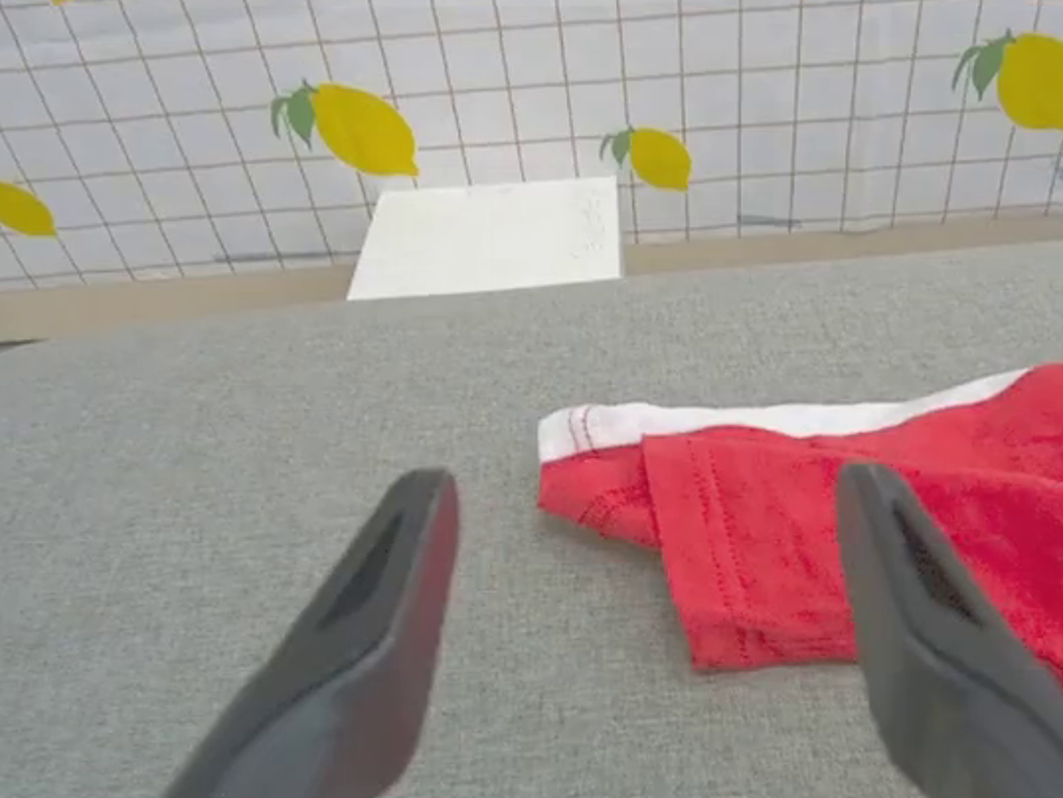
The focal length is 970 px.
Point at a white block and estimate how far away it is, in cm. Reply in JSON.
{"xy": [524, 234], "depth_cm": 82.1}
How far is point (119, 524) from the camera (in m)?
0.308
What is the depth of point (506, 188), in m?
0.881
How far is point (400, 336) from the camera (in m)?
0.378
